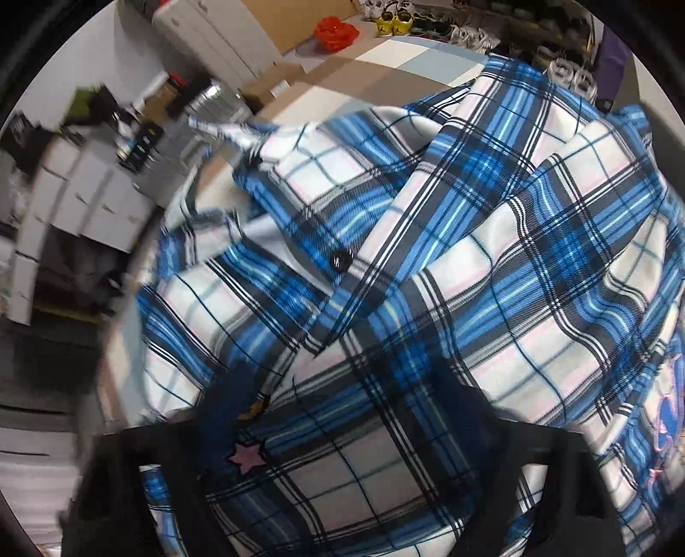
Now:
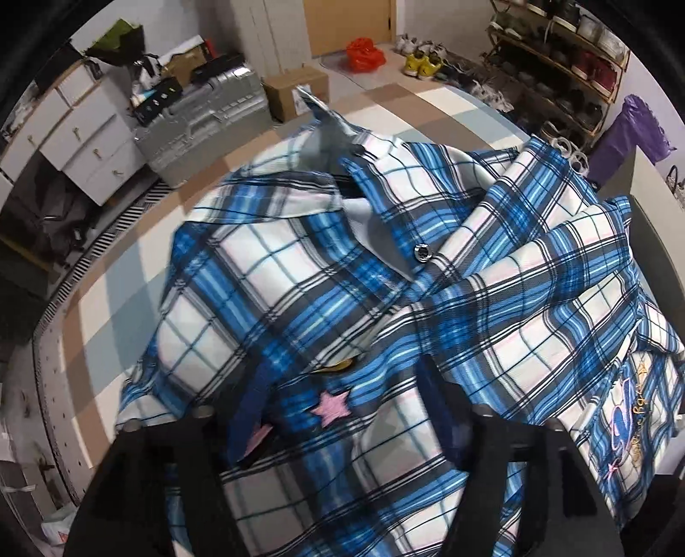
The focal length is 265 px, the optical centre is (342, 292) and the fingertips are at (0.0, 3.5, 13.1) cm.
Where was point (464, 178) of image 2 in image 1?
[408, 137]
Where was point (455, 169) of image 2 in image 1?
[392, 131]
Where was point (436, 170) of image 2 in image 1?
[367, 142]
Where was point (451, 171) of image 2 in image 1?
[387, 135]
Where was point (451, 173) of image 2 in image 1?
[389, 138]
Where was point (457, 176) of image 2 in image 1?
[398, 138]
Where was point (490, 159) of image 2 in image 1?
[443, 102]
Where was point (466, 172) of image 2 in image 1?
[406, 130]
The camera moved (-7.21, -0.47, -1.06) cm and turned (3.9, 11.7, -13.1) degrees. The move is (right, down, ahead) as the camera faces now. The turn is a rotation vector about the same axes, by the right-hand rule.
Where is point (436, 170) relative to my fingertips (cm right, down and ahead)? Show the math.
In image 1: (367, 142)
Lens distortion: noticeable, but triangulation still works here
With the camera's turn undone = (367, 142) rotated by (-3.9, -11.7, 13.1) degrees = (343, 169)
Parallax in x = 343 - 436 = -93 px
Pixels from centre = 343 - 342 = 1 px
Depth = (focal length × move right - pixels from centre × move ahead) / parallax = (265 × (-7.21) - 1 × (-1.06)) / (-93) = (-1910.65 - (-1.06)) / (-93) = -1909.59 / (-93) = 20.5 cm
Right of the camera ≈ 8.4 cm
Down from the camera ≈ -10.8 cm
From the fingertips = (right, down, depth) - fingertips = (8.4, -10.8, 20.5) - (0.0, 3.5, 13.1) = (8.4, -14.3, 7.4) cm
Between the fingers? no
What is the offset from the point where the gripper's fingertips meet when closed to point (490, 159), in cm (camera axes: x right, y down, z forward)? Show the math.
In image 1: (443, 102)
Lens distortion: too large to triangulate
Depth ≈ 20.9 cm
Right of the camera ≈ 14.8 cm
Down from the camera ≈ -13.4 cm
From the fingertips = (right, down, depth) - fingertips = (14.8, -13.4, 20.9) - (0.0, 3.5, 13.1) = (14.8, -16.9, 7.8) cm
Between the fingers? no
